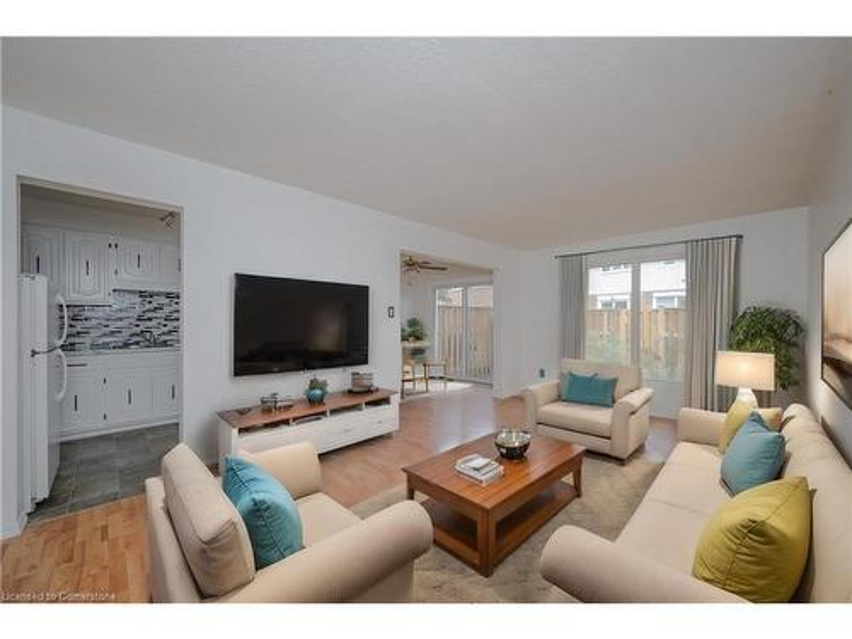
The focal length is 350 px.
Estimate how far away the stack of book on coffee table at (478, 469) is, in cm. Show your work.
Edge pixels: (460, 459), (497, 477)
Actual span ≈ 24.4 cm
Span in the image = √((497 - 460)² + (477 - 459)²) = 41 px
Distance = focal length × actual span / span in the image = 350 × 24.4 / 41 = 208.3 cm
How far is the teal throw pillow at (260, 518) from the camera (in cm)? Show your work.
Edge pixels: (227, 456), (272, 564)
Actual span ≈ 36.7 cm
Span in the image = √((272 - 227)² + (564 - 456)²) = 117 px
Distance = focal length × actual span / span in the image = 350 × 36.7 / 117 = 109.8 cm
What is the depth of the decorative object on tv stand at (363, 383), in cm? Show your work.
Edge pixels: (349, 388), (374, 388)
Actual span ≈ 26.2 cm
Span in the image = 374 - 349 = 25 px
Distance = focal length × actual span / span in the image = 350 × 26.2 / 25 = 366.8 cm
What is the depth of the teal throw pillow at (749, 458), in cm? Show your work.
Edge pixels: (753, 411), (753, 487)
Actual span ≈ 35.3 cm
Span in the image = 487 - 411 = 76 px
Distance = focal length × actual span / span in the image = 350 × 35.3 / 76 = 162.6 cm
